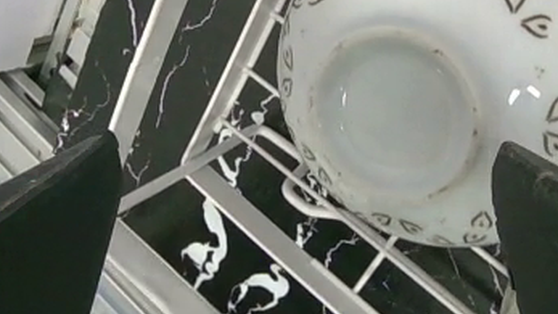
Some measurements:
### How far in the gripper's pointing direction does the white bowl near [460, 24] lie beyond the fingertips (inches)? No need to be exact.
1

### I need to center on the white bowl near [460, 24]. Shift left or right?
right

